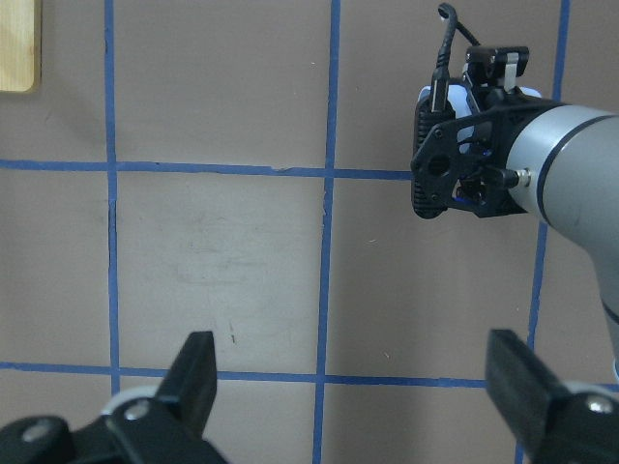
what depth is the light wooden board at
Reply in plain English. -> It's roughly 46.9cm from the lens.
